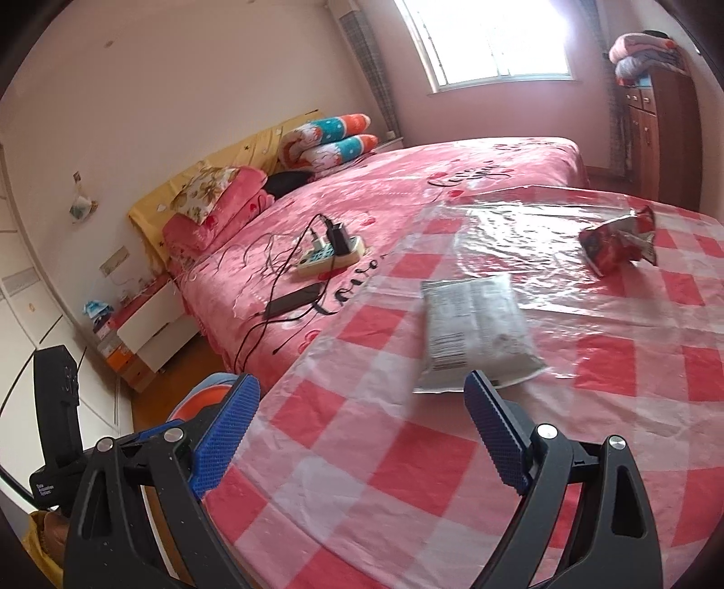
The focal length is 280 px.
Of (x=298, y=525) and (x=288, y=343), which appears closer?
(x=298, y=525)

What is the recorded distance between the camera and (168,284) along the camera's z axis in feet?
4.44

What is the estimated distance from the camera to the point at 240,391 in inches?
3.73

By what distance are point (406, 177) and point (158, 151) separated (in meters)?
1.79

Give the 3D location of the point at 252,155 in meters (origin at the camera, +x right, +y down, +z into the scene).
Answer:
(-0.896, -1.150, 1.886)

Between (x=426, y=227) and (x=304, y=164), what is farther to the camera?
(x=304, y=164)

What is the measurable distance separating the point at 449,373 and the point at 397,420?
0.169ft

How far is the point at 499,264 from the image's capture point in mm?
290

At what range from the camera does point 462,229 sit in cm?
38.2

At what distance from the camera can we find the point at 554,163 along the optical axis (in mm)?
752

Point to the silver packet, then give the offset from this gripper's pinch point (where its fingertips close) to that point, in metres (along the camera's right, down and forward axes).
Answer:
(476, 331), offset (0.084, -0.012, 0.070)

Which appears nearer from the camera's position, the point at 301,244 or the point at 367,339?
the point at 367,339

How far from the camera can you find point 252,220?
5.180 ft

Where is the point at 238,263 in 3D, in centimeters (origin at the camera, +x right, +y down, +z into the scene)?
(-49.2, -14.3, 100.0)

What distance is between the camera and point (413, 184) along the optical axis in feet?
3.10

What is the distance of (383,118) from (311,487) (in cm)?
321.0

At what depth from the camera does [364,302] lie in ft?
1.06

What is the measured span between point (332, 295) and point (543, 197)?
1.419 feet
